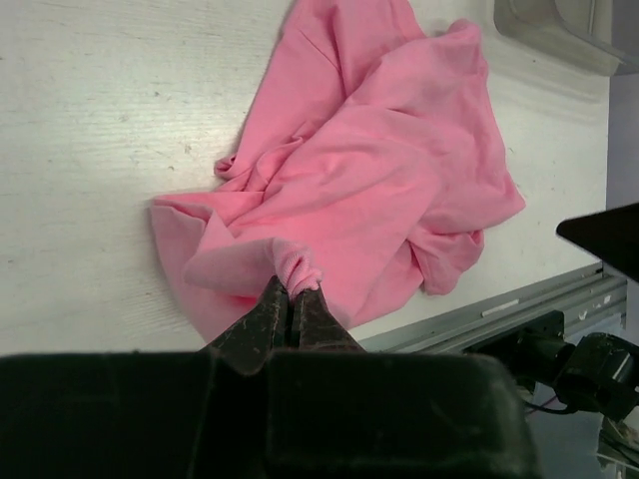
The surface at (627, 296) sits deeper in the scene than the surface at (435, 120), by 25.1 cm.
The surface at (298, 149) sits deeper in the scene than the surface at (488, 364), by 28.8 cm.
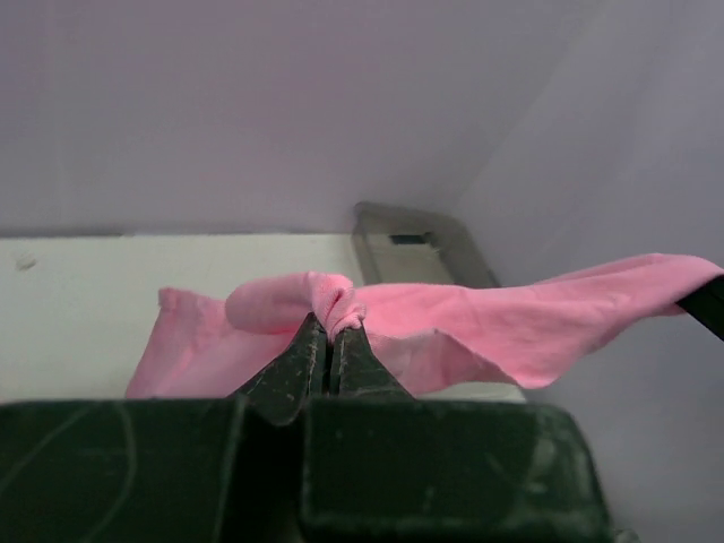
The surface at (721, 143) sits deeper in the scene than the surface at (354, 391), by 56.7 cm.
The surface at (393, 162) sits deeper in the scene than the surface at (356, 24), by 26.1 cm.
